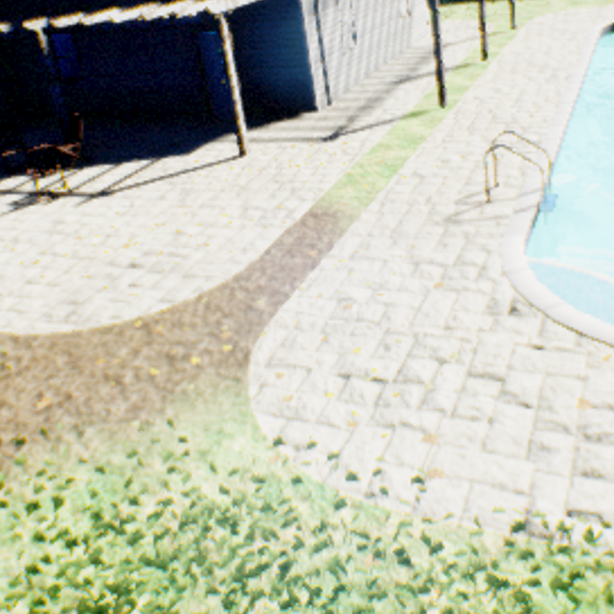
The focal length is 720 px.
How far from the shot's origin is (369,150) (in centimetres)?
1420

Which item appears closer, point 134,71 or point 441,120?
point 441,120

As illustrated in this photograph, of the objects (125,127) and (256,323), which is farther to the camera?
(125,127)

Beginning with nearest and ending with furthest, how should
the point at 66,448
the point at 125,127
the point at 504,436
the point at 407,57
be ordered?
the point at 504,436 < the point at 66,448 < the point at 125,127 < the point at 407,57

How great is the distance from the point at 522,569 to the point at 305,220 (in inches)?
276

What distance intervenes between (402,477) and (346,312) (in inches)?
110

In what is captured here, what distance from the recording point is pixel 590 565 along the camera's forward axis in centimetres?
553

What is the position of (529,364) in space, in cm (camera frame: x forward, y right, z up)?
(753, 227, -53)

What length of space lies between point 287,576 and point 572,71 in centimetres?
1532

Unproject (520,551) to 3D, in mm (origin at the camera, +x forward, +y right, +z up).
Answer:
(5708, 1568, -1710)

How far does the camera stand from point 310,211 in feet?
39.1

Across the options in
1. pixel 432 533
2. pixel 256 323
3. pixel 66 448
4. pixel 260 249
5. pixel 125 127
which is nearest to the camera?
pixel 432 533

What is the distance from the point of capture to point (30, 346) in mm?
9507

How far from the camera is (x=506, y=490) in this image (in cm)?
622

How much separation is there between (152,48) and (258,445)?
14.3m

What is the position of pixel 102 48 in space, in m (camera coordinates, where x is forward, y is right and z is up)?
(19.05, -5.62, 7.09)

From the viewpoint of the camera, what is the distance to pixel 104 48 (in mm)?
19019

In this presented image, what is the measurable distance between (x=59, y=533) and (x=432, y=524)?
10.0 feet

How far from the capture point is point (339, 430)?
283 inches

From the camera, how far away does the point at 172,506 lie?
674 centimetres

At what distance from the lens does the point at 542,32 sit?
22.1m

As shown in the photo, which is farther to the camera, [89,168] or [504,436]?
[89,168]

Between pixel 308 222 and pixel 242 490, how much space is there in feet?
18.6
